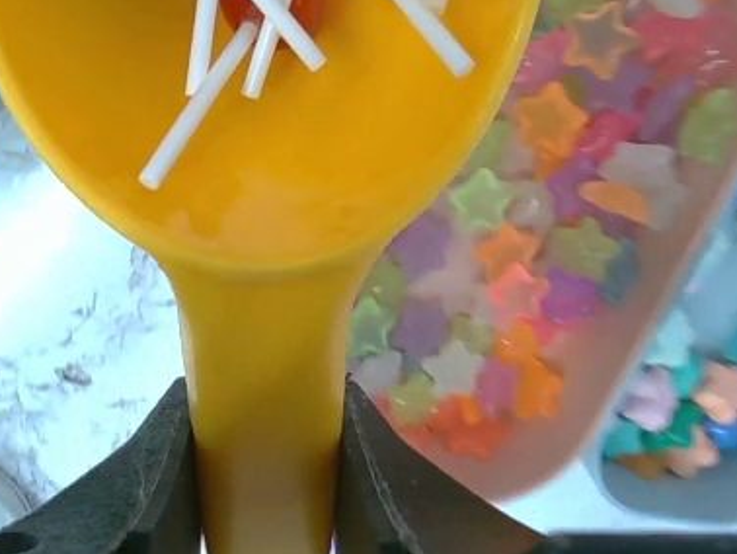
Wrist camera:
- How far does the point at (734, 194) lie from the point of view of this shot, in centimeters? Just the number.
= 23.2
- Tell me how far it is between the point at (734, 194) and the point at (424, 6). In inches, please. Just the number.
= 6.9
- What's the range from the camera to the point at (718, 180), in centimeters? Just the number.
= 23.4
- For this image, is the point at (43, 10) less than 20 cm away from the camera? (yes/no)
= Yes
